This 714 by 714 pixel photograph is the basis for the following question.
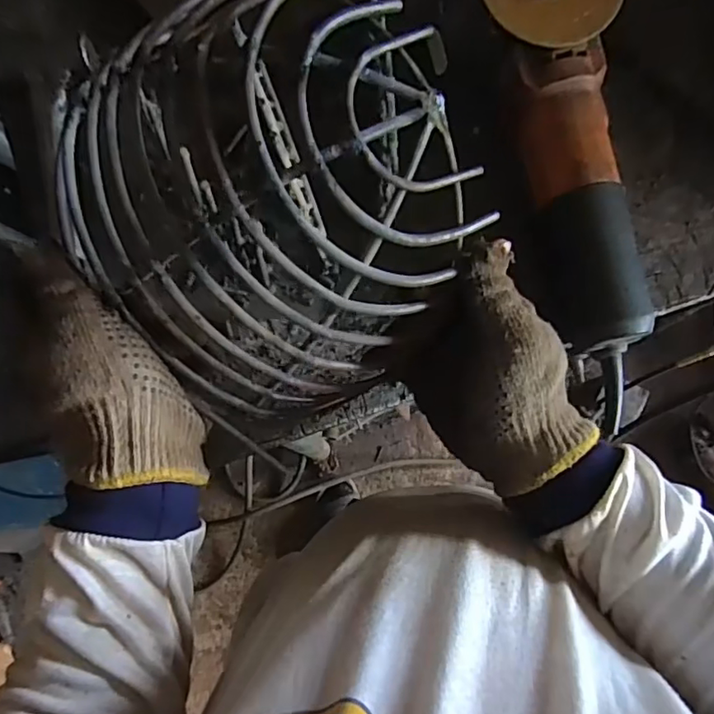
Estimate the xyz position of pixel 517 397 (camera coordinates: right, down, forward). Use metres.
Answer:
(0.083, 0.024, 0.286)

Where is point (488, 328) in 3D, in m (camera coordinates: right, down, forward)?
(0.069, -0.012, 0.295)

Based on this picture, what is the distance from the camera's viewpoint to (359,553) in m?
0.30

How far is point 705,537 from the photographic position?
278 millimetres

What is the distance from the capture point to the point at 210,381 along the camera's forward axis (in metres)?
0.34

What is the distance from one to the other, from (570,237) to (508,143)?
0.09m

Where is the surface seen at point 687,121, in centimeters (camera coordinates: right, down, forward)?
(26.8, -18.3, 47.1)

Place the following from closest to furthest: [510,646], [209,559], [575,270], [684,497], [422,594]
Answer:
[510,646] < [422,594] < [684,497] < [575,270] < [209,559]

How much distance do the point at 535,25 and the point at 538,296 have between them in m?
0.17

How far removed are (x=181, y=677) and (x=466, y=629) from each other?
17.8cm

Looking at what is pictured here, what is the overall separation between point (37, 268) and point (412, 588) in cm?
25.1

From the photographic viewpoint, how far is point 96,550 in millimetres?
282

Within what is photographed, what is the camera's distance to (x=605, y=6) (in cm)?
39.2

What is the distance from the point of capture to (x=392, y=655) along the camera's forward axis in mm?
223

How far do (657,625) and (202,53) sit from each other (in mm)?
354

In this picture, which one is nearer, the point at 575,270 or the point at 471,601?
the point at 471,601

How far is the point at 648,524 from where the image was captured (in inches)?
10.96

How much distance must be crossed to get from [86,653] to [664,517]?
11.93 inches

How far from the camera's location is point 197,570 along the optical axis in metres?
1.25

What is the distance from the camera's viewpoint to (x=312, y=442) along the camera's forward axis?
106.3cm

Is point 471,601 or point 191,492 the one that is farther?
point 191,492

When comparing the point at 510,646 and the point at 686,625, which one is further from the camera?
the point at 686,625

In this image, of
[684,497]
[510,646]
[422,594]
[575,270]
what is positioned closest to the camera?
[510,646]
